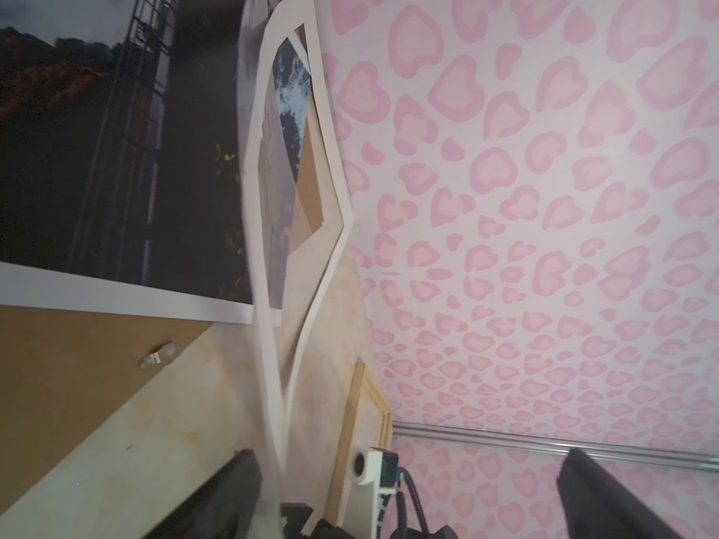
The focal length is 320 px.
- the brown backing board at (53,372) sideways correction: left: 169 millimeters
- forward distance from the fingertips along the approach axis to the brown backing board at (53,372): 60 millimeters
